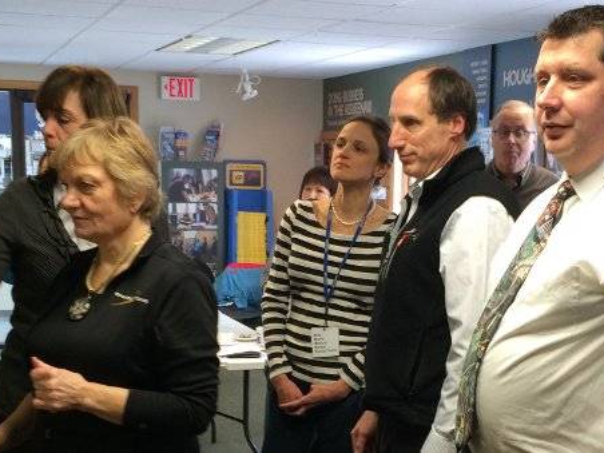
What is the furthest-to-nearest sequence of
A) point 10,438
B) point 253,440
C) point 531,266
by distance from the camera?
1. point 253,440
2. point 10,438
3. point 531,266

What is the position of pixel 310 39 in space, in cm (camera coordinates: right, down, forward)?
(7, -139, 665)

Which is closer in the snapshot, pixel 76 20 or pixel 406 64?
pixel 76 20

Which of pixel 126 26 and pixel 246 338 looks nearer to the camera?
pixel 246 338

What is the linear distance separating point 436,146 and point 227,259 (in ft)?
20.0

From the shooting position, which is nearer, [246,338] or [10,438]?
[10,438]

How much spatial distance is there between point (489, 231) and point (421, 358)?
30 centimetres

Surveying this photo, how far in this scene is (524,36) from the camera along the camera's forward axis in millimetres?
6290

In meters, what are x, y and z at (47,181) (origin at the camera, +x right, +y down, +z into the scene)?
(-0.51, -0.09, 1.81)

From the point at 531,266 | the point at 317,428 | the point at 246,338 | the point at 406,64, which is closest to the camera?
the point at 531,266

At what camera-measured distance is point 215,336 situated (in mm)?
1593

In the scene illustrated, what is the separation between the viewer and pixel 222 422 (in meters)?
4.75

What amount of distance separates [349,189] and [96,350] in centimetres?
96

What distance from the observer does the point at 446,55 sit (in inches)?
291

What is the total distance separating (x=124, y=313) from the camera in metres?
1.54

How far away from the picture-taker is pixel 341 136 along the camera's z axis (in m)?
2.32

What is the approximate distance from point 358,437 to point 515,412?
72 centimetres

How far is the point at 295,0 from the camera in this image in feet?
16.5

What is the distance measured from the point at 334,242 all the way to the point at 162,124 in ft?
24.2

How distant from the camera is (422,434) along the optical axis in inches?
72.5

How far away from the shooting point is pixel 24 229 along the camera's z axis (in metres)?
1.77

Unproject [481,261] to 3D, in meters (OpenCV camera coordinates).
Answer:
(0.35, 0.07, 1.73)

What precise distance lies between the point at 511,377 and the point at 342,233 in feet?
3.17
